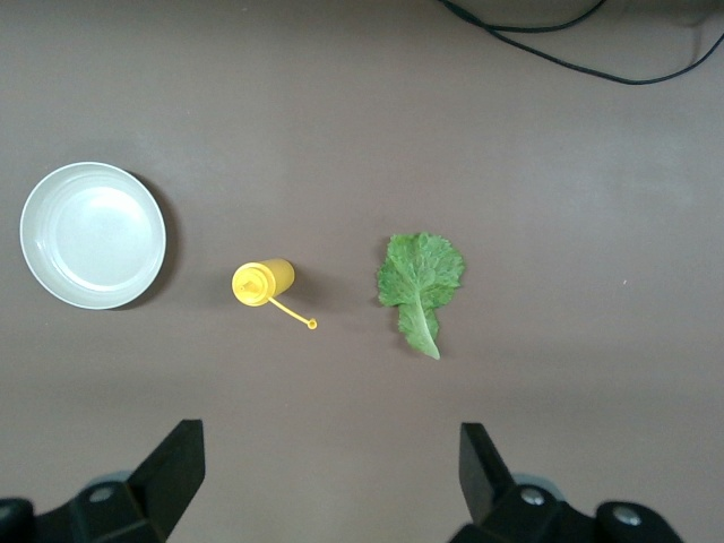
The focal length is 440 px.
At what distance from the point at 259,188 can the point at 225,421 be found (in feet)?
1.117

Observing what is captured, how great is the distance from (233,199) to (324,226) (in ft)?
0.431

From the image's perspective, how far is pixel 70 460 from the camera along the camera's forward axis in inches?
25.33

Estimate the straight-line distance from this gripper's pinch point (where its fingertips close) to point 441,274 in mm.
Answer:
454

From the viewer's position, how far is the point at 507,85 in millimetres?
591

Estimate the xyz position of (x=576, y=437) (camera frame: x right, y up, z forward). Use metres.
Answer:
(0.309, -0.239, 0.635)

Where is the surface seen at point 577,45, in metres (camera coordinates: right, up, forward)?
(0.287, 0.308, 0.586)

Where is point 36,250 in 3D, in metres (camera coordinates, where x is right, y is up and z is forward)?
(-0.451, 0.032, 0.595)

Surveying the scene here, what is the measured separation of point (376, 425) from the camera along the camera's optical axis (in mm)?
636

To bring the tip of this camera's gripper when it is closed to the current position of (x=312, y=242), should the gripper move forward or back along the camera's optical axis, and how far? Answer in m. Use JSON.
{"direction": "forward", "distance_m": 0.449}

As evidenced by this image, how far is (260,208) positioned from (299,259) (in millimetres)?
88

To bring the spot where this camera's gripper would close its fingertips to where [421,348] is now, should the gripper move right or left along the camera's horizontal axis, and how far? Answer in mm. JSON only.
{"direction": "right", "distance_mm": 86}

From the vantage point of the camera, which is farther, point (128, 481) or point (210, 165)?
point (210, 165)

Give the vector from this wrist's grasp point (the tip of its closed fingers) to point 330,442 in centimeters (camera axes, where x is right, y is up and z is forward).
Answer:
(-3.9, -18.8, 47.5)

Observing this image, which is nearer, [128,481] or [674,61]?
[128,481]

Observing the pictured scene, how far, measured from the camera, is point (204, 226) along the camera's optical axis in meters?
0.611

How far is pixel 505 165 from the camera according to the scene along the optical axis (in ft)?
1.973

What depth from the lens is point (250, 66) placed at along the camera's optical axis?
59.1 cm

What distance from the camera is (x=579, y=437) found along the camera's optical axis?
2.083ft

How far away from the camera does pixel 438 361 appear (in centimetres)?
62.7

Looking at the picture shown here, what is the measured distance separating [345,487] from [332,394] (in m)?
0.143

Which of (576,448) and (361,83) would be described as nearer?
(361,83)

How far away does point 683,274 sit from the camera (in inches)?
24.15

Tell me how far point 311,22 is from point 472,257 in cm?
38.7

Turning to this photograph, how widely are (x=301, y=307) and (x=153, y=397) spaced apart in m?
0.257
